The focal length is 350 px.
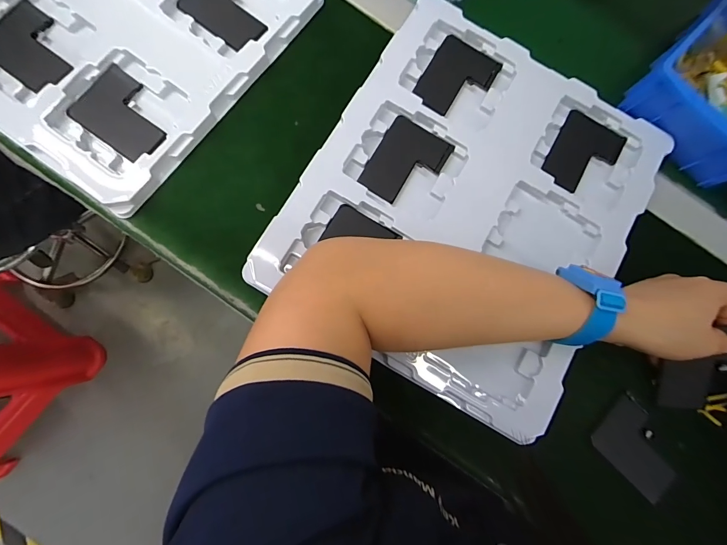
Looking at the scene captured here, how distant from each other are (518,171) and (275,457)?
29.8 centimetres

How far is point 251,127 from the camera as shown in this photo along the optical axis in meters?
0.321

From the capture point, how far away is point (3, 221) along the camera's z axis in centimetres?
53.5

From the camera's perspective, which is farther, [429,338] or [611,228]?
[611,228]

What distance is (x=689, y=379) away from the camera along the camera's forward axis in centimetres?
30.2

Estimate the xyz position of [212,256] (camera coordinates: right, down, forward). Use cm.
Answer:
(-12.8, -1.4, 29.6)

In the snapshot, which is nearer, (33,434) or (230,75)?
(230,75)

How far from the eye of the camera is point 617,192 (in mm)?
330

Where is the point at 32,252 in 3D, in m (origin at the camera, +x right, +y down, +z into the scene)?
(-0.684, -0.042, 0.720)

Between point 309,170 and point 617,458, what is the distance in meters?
0.362

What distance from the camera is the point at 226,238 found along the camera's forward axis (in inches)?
11.77

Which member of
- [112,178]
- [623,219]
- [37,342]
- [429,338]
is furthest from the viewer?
[37,342]

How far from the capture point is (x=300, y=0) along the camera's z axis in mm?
331

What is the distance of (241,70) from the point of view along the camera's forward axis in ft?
1.028

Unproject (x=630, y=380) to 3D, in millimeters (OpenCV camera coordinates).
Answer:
(237, 96, 309)

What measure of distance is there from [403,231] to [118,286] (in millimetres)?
1008

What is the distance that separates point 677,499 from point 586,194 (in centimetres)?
27.2

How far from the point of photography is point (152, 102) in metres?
0.310

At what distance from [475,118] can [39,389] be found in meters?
1.095

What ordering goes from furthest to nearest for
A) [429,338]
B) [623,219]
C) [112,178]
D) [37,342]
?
[37,342]
[623,219]
[112,178]
[429,338]

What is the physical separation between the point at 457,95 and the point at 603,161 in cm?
15.4

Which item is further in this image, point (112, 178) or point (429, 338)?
point (112, 178)

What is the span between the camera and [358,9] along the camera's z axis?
350 millimetres
